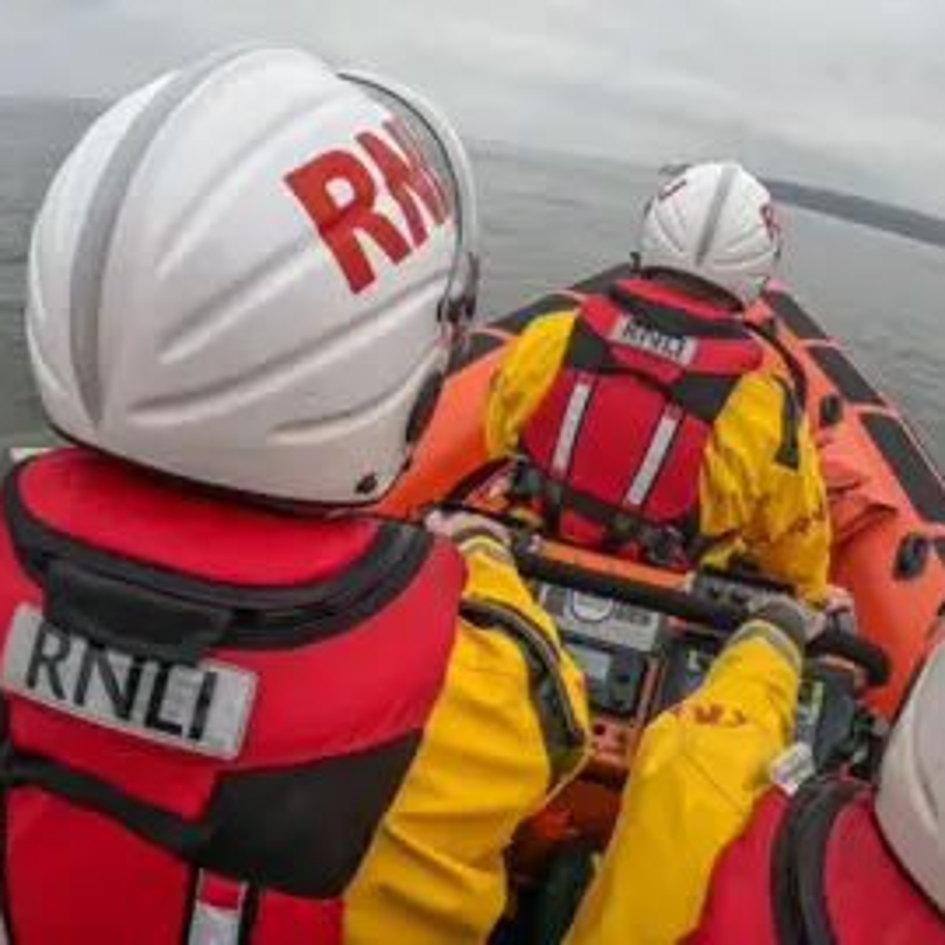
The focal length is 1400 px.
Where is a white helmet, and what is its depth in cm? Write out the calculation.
Location: (257, 278)
Edge pixels: (68, 435), (442, 120)
Size in pixels = √((442 − 68)² + (435 − 120)²) = 489 px
Actual size ≈ 34.7 cm
Distance = focal length × actual size ÷ size in pixels = 1400 × 34.7 ÷ 489 = 99.3 cm
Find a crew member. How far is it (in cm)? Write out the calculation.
Location: (670, 400)
Edge pixels: (666, 183), (673, 565)
Size in pixels = √((673 − 666)² + (565 − 183)²) = 382 px
Actual size ≈ 61.9 cm
Distance = focal length × actual size ÷ size in pixels = 1400 × 61.9 ÷ 382 = 226.9 cm
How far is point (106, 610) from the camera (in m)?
0.946
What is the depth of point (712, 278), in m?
2.465
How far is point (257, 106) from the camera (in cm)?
101.0
